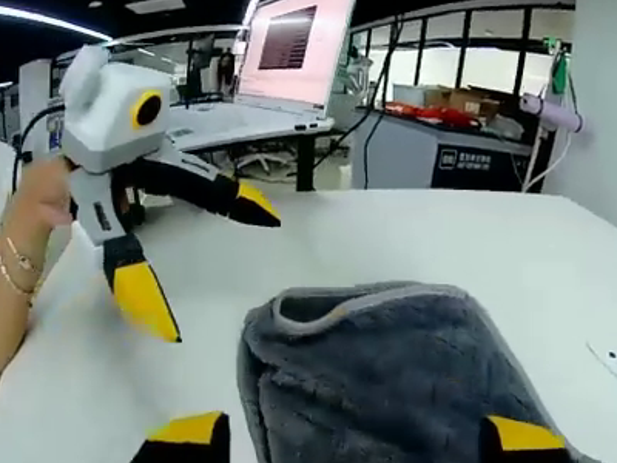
For this image, is the camera closer to pixel (139,48) or not, when compared with pixel (500,10)?
A) No
B) Yes
Answer: A
What's the camera depth reading for pixel (289,136)?
A) 191 mm
B) 432 mm
C) 287 mm
Answer: B
I need to know: is pixel (509,91) over 1000 mm from the camera?
A) Yes
B) No
Answer: A
What is the depth value of pixel (326,352)?
A) 91 mm
B) 407 mm
C) 193 mm
Answer: C
